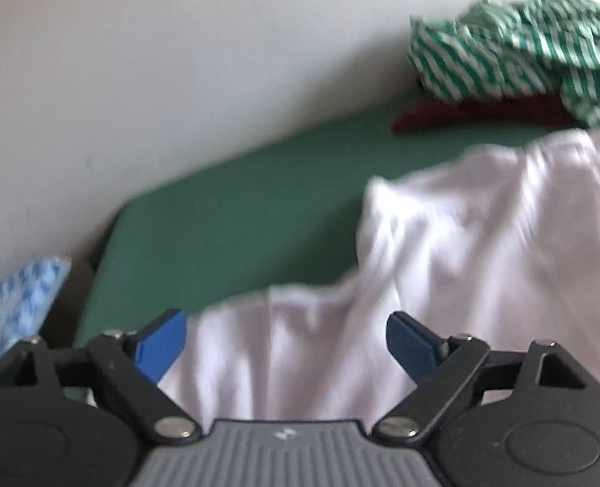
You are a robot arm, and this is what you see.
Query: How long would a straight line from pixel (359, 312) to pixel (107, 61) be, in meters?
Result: 0.440 m.
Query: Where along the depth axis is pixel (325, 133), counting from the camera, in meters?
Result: 0.487 m.
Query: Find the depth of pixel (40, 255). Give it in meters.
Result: 0.536 m.
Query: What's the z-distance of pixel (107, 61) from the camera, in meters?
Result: 0.407 m.
